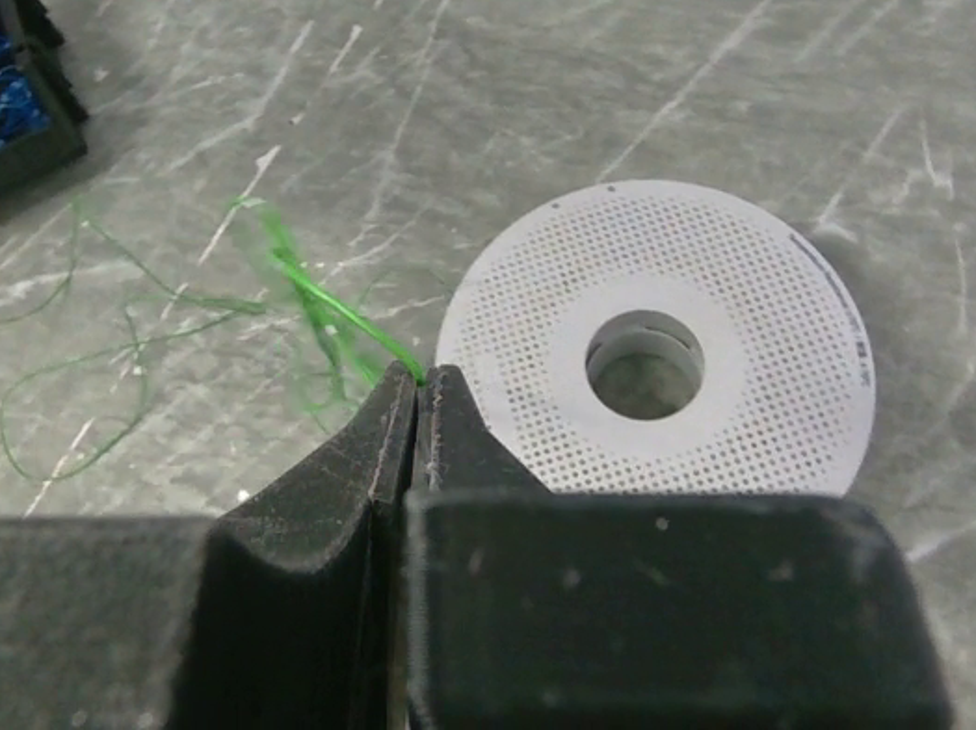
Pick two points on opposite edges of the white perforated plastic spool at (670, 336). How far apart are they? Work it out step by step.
Actual size ~ 19.7 cm
Edges: (441, 334), (867, 338)
Size in pixels = sqrt((867 - 441)**2 + (338 - 334)**2) = 426 px
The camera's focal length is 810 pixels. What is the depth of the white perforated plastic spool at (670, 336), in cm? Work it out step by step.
Depth = focal length * actual size / size in pixels = 810 * 19.7 / 426 = 37.5 cm
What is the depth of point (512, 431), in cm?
37.5
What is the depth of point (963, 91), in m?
0.478
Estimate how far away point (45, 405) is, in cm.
50.7
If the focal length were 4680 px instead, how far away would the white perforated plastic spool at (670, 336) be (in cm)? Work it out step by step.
Depth = focal length * actual size / size in pixels = 4680 * 19.7 / 426 = 216.4 cm
